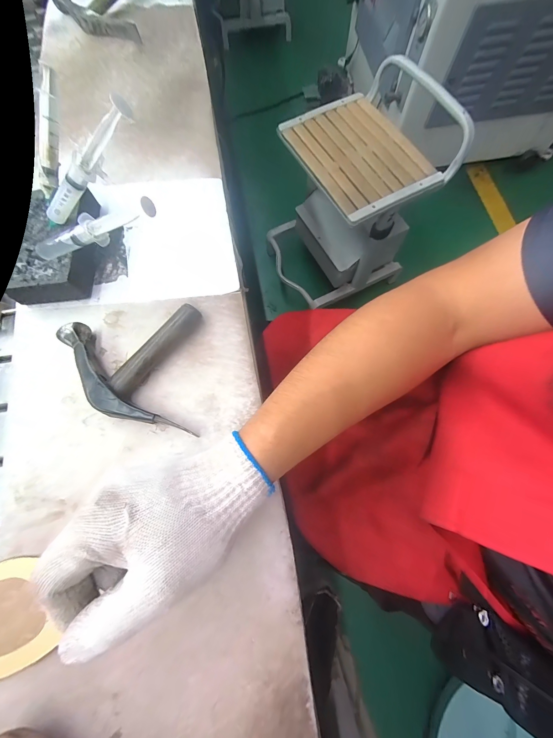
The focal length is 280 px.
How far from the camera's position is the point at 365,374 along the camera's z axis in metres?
0.222

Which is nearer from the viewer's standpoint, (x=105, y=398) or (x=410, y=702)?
(x=105, y=398)

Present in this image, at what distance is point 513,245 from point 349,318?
12.5 cm

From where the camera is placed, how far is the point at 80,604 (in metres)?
0.169

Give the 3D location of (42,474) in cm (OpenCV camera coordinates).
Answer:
(-21.9, 9.8, 26.0)

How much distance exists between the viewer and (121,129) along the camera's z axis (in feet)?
1.270

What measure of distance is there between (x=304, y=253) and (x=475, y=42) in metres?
0.765

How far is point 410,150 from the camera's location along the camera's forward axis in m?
0.722

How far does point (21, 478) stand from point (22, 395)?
0.283ft

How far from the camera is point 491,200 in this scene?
1.252 m

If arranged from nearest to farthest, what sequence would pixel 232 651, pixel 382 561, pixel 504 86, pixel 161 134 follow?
pixel 232 651 < pixel 382 561 < pixel 161 134 < pixel 504 86

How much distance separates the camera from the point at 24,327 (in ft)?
1.020

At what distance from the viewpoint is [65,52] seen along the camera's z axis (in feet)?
1.464

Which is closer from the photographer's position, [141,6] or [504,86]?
[141,6]

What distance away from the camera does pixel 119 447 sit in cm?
26.6

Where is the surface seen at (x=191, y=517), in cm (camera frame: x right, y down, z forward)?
(-5.2, 9.2, 17.1)

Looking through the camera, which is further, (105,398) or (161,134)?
(161,134)

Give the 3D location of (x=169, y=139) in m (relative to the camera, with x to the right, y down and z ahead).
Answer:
(-0.151, -0.323, 0.391)

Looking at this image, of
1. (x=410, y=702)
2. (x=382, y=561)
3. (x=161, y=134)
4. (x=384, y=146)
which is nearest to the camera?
(x=382, y=561)

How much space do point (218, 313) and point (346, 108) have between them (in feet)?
2.852

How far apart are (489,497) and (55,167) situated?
0.502 meters

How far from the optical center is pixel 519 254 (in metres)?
0.192

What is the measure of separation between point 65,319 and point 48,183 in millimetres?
147
